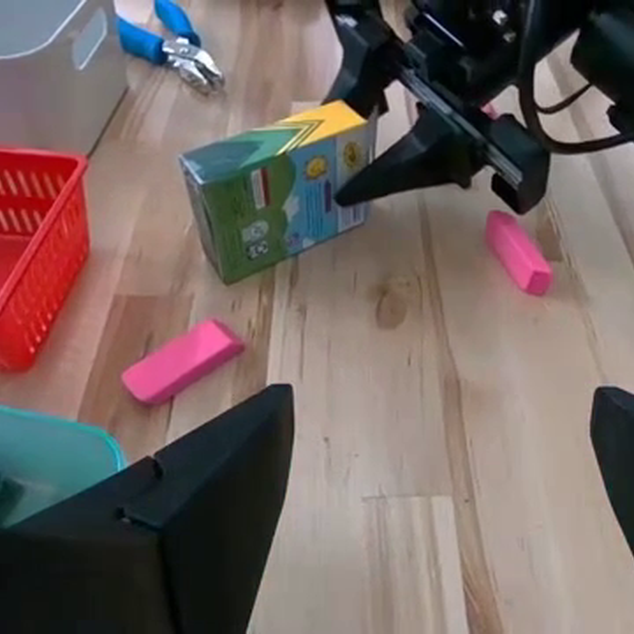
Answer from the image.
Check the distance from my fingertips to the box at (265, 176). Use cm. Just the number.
21.2

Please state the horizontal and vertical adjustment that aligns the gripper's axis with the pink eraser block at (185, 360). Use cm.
11.0 to the left, 5.6 down

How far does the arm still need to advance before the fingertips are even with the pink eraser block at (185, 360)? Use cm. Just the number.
15.5

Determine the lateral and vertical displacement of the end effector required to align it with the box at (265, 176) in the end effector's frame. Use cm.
7.4 to the left, 2.6 up

